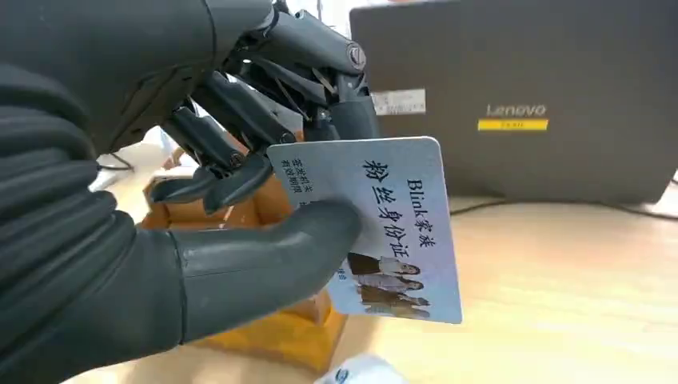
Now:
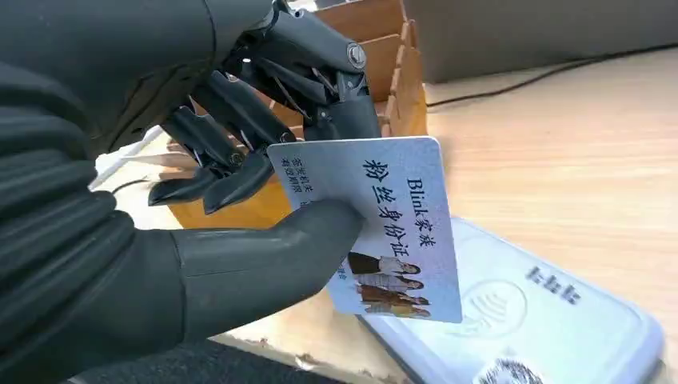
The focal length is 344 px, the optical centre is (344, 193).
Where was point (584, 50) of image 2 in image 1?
[507, 191]
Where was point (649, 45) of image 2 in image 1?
[555, 197]
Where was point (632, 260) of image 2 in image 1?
out of view
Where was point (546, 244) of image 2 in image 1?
out of view
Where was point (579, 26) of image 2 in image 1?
[504, 172]
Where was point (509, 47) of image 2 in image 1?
[448, 177]
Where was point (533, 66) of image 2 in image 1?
[467, 196]
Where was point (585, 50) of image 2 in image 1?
[508, 191]
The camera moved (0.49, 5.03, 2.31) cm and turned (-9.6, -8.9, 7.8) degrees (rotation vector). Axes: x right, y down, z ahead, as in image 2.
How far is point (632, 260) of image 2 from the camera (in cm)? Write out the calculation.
In image 1: out of view, so can't triangulate
Depth by eye ≈ 17.7 cm
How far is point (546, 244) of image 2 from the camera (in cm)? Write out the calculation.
In image 1: out of view, so can't triangulate
Depth by eye ≈ 20.1 cm
